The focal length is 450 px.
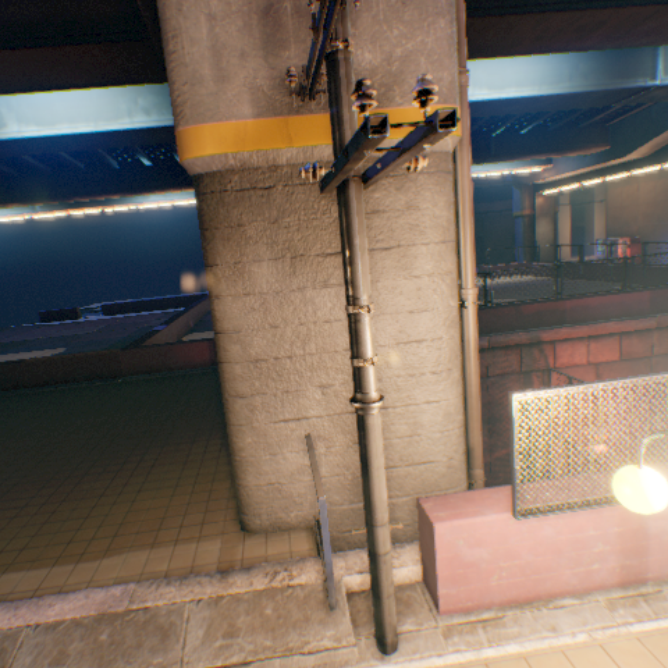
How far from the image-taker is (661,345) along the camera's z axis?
1647 cm

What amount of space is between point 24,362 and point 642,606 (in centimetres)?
1571

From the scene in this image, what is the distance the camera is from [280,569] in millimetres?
4908

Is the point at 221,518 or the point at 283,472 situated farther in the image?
the point at 221,518

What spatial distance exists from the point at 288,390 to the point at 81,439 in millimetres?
6409

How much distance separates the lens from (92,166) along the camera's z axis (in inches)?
908

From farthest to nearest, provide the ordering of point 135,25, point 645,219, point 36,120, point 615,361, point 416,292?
point 645,219, point 615,361, point 36,120, point 135,25, point 416,292

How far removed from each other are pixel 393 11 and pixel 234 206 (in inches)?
106

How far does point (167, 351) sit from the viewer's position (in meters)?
14.1

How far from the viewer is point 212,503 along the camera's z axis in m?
6.44

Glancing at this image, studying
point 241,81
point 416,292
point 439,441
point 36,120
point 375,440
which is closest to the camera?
point 375,440

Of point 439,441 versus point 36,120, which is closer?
point 439,441

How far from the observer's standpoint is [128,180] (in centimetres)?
2344

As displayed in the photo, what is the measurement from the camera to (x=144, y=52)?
27.8 feet

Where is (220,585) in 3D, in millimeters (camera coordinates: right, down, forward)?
(-1223, 2677, 4732)

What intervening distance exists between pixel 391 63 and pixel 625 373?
15.7 m

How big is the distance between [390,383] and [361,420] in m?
1.93

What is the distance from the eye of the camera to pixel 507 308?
1559 centimetres

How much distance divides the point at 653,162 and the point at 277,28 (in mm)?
28995

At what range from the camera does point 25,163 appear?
21.6m

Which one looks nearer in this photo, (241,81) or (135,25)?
(241,81)

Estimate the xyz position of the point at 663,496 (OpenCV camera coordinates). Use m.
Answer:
(1.90, 0.94, 2.74)

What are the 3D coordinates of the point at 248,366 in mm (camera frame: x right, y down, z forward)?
(-1037, 389, 5276)
